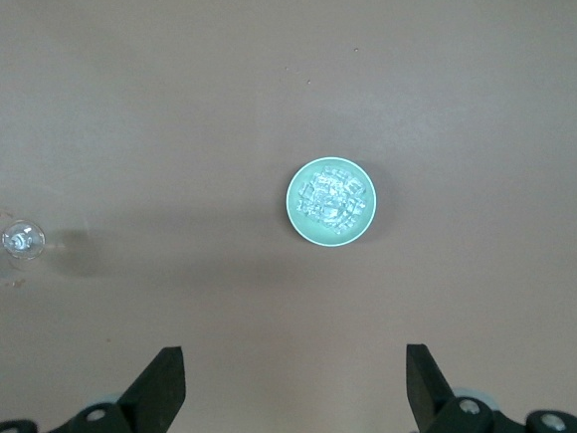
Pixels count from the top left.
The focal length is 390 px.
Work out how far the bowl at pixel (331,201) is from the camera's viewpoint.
602 mm

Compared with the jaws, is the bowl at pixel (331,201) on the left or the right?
right

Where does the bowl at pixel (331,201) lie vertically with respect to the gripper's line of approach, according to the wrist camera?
26 mm up

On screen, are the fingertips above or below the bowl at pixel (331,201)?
below

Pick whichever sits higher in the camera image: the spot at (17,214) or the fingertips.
the spot at (17,214)

